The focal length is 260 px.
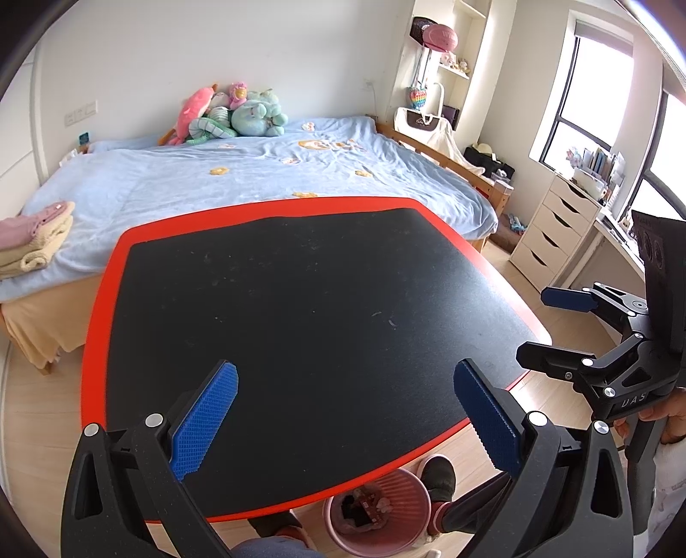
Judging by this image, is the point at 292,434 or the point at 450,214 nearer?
the point at 292,434

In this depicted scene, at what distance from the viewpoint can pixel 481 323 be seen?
0.380 meters

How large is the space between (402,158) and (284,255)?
3.378 ft

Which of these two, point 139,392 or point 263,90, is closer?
point 139,392

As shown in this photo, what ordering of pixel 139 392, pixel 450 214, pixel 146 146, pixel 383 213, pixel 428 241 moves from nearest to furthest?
pixel 139 392, pixel 428 241, pixel 383 213, pixel 450 214, pixel 146 146

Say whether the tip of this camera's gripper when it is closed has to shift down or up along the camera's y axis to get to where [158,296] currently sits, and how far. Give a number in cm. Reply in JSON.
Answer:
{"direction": "up", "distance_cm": 2.7}

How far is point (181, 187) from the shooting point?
665 mm

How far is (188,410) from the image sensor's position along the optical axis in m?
0.071

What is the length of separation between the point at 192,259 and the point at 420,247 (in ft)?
1.356

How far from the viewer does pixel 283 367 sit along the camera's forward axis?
0.281 m

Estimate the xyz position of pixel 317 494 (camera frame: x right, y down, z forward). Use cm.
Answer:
(-2.7, 18.8, 19.0)

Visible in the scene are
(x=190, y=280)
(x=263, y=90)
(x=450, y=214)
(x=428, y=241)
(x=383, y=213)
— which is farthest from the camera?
(x=263, y=90)

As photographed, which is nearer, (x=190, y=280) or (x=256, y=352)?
(x=256, y=352)

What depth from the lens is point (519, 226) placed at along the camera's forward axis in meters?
1.701

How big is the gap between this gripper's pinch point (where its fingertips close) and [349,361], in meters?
0.177

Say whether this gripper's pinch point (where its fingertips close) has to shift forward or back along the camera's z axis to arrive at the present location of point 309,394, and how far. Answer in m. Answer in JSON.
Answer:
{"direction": "forward", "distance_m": 0.134}

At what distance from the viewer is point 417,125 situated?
1.453m

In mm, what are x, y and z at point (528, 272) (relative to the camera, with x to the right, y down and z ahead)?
(1144, -117, 1379)

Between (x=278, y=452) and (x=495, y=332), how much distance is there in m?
0.354

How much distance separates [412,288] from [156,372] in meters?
0.381

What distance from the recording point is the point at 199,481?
6.76 inches

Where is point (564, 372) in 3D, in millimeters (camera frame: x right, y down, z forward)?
(126, 47, 108)

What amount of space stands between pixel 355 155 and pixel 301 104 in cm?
64.0

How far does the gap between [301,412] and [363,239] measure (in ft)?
1.086

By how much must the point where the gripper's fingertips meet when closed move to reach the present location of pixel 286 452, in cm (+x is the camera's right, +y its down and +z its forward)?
(-5.8, 12.0, 8.5)

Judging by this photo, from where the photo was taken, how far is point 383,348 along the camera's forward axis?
0.322 m

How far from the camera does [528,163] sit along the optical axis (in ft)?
5.251
